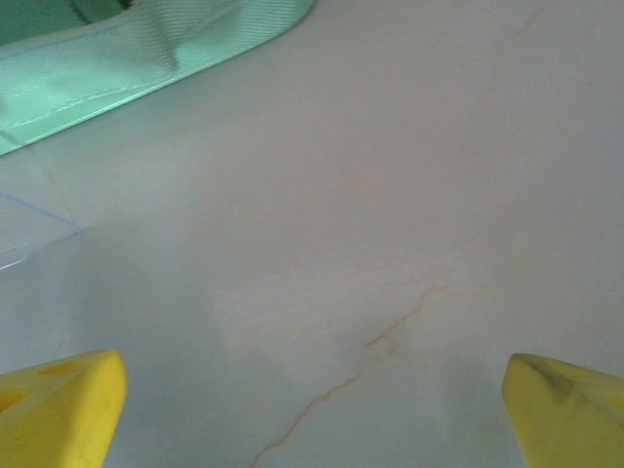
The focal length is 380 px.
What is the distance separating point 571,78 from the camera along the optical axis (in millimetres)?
160

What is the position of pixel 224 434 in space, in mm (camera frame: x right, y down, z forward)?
(-32, 74, 140)

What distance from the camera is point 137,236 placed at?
0.553 ft

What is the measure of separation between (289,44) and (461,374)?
163 millimetres

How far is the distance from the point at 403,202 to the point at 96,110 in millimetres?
146

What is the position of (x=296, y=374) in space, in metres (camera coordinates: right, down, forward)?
(-0.005, 0.053, 0.143)

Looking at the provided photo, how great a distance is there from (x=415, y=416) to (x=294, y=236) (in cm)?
8.0

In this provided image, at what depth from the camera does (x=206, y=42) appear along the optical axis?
163mm

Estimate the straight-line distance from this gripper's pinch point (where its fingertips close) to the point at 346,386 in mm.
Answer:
52

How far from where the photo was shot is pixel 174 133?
0.593 feet

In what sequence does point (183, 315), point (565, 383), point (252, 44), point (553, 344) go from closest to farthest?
point (565, 383)
point (553, 344)
point (183, 315)
point (252, 44)

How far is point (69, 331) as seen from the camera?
16.1cm

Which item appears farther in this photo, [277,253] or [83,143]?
[83,143]

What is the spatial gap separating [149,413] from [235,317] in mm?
49

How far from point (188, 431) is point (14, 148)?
0.520 ft

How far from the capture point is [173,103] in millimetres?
185

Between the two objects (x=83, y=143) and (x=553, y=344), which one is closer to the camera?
(x=553, y=344)

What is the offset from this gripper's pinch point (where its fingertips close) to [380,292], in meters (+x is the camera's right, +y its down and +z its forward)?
(0.026, -0.011, 0.053)

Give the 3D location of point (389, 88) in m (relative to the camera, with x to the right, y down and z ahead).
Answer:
(0.036, -0.065, 0.171)

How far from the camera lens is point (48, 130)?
18.1cm

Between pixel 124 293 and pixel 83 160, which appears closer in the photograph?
pixel 124 293

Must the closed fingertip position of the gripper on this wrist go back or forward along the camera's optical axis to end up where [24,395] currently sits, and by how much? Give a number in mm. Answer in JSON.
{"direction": "back", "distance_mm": 23}

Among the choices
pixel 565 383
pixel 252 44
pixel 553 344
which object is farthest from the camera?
pixel 252 44

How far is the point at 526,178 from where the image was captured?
0.151 meters

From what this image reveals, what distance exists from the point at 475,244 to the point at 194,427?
12.7 centimetres

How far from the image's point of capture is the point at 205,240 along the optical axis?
0.164 metres

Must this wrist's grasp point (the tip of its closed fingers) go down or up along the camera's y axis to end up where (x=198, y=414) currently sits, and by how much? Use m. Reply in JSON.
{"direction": "down", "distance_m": 0.035}
